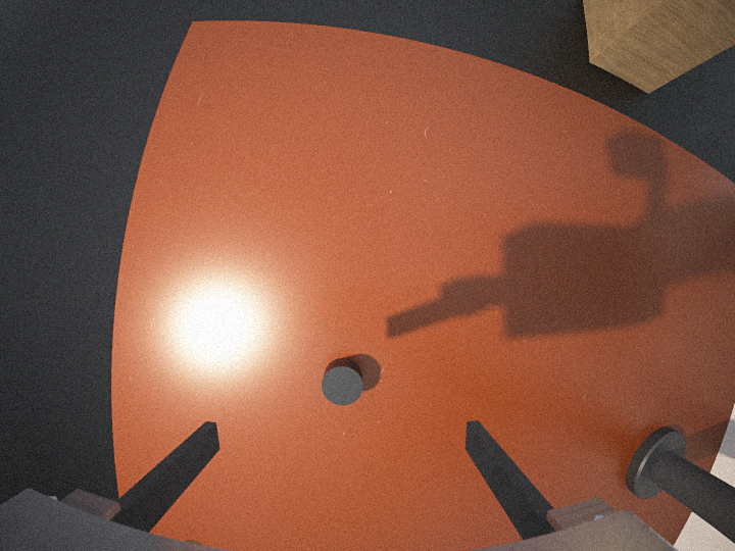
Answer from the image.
Seen from the camera, the cylinder seen at (342, 382) lies at a depth of 25.2 centimetres.
The camera depth at point (67, 38) is 89.5 centimetres.
The depth of point (261, 326) is 27.5 centimetres.
Looking at point (371, 427) and point (247, 6), the camera sits closer to point (371, 427).
The cylinder seen at (342, 382) lies at a distance from point (67, 38) of about 175.4 centimetres.
The range from the camera to point (300, 259) is 27.5 centimetres.
The picture puts point (239, 465) at a depth of 27.6 centimetres.
The picture puts point (643, 387) at a depth of 29.1 centimetres.
